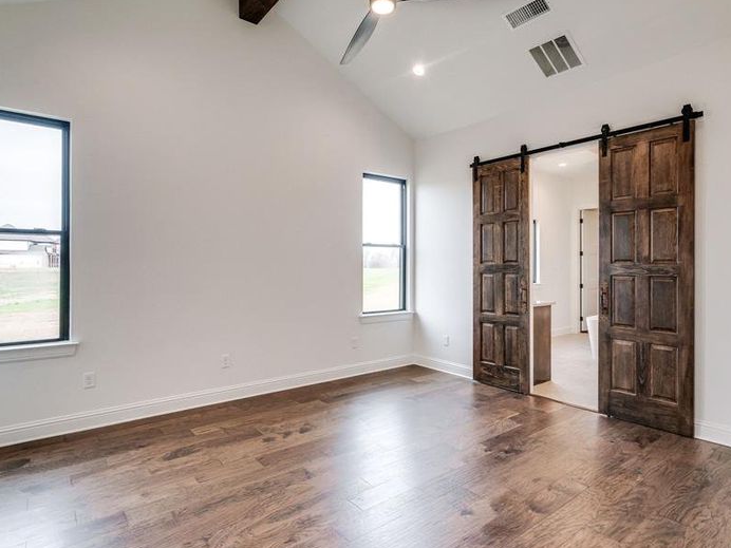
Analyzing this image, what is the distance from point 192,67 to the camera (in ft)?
13.5

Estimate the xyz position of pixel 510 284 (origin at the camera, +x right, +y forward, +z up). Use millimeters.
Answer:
(1571, 4577, -109)

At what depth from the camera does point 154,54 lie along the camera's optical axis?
12.9 ft

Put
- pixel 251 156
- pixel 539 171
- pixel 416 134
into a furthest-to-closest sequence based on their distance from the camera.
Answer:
pixel 539 171, pixel 416 134, pixel 251 156

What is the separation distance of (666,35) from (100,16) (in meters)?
4.53

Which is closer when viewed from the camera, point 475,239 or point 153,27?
point 153,27

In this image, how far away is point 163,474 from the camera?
2.93 m

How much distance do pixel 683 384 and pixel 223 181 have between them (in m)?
4.37

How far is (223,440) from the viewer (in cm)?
344

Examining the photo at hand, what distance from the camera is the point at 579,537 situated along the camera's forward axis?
2137 mm

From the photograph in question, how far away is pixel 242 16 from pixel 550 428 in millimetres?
4794

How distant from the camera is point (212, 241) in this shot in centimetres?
424

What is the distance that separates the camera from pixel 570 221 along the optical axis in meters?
8.17

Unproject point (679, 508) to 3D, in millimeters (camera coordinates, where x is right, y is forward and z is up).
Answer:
(1749, 2345, -1300)

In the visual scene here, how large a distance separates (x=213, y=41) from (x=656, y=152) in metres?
4.11

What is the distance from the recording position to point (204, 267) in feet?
13.8

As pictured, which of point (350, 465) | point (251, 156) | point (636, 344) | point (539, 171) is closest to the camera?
point (350, 465)

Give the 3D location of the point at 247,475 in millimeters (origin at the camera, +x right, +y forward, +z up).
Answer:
(-750, 2879, -1295)

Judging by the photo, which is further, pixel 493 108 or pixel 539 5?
pixel 493 108

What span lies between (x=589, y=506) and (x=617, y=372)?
165 centimetres

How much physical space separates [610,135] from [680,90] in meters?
0.58

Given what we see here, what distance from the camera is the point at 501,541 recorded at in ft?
7.01

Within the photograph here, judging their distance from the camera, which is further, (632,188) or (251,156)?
(251,156)
